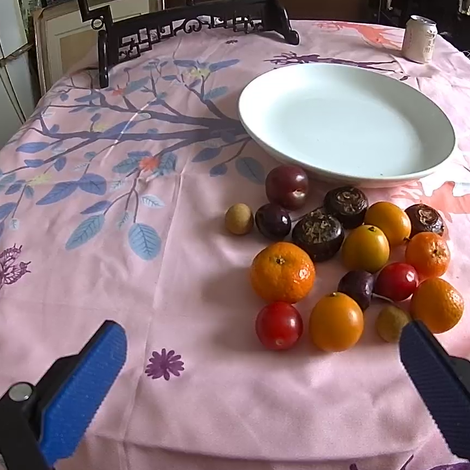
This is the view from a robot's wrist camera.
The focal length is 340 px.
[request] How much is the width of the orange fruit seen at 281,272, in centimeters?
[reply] about 4.4 cm
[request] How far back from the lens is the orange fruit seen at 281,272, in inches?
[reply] about 8.6 in
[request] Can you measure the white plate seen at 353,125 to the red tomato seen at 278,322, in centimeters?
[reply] about 27.0 cm
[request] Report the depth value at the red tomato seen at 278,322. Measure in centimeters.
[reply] about 20.3 cm
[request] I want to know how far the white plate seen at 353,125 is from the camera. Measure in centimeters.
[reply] about 37.7 cm
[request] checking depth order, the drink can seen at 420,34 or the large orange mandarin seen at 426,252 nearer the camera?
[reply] the large orange mandarin
